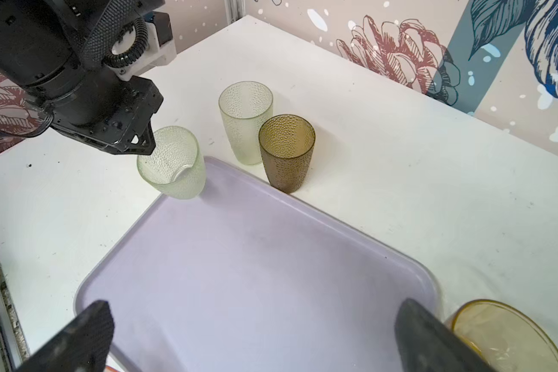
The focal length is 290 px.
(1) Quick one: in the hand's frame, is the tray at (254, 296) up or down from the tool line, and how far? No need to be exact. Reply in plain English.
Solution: Move 23 centimetres down.
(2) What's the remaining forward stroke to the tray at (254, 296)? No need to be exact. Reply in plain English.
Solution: 18 centimetres.
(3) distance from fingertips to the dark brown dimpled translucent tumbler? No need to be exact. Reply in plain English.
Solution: 35 centimetres away.
